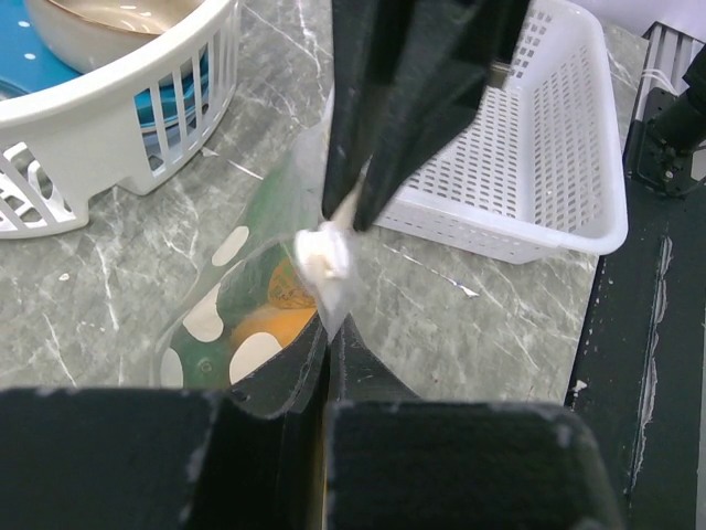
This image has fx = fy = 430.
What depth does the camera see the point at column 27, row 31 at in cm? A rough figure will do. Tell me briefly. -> About 35 cm from the camera.
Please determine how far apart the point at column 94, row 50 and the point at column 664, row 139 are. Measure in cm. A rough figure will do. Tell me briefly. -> About 64 cm, straight-line.
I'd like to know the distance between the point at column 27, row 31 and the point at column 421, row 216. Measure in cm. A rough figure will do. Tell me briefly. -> Straight line: 36 cm.
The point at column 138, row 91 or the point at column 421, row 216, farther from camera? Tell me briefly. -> The point at column 421, row 216 is further away.
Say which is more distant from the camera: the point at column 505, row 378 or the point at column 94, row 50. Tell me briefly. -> The point at column 505, row 378 is the farther one.
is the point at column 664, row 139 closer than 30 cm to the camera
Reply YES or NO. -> NO
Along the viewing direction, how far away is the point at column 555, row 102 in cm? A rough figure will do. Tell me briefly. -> Somewhere near 50 cm.
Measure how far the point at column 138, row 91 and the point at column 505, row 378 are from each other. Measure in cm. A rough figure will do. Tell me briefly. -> Estimated: 37 cm.
